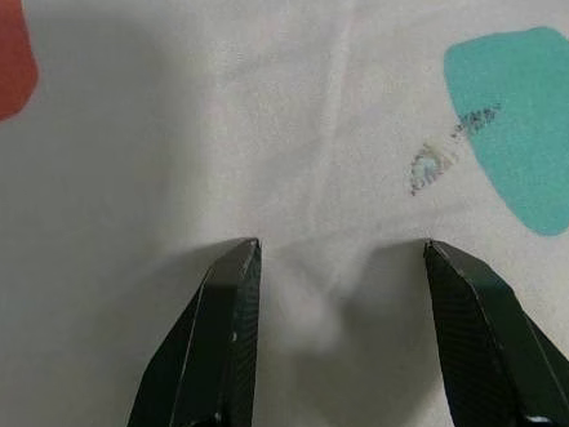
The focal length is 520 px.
What distance separates the pillow seen at (275,81) from pixel (547,133)? Answer in centimetres. Tell me briefly.
Answer: They're about 6.9 centimetres apart.
What distance separates pixel (418,45) from pixel (132,426)? Answer in centimetres. Tell me briefly.
Answer: They're about 10.2 centimetres apart.
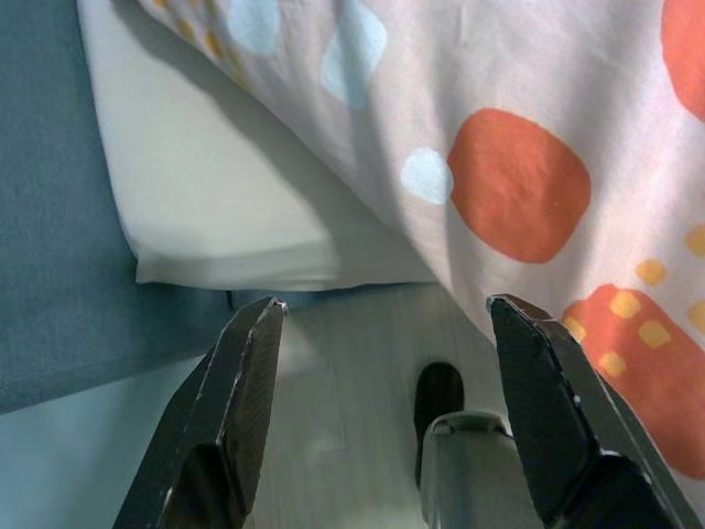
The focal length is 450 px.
What distance separates the mattress seen at (231,209) from pixel (575,462)? Answer in centimetres. Tell me briefly.
Answer: They're about 32.9 centimetres apart.
What distance separates pixel (126,289) from pixel (552,181)? Answer in centimetres. Tell me briefly.
Answer: They're about 36.5 centimetres apart.
